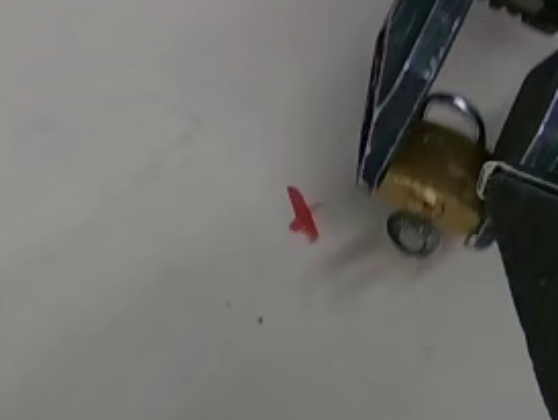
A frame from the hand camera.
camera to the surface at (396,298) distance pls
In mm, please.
190
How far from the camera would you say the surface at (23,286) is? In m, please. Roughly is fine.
0.17
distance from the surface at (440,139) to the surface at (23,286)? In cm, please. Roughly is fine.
10
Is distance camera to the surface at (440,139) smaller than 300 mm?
Yes
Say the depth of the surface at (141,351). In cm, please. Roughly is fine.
17
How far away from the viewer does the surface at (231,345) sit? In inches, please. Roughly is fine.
7
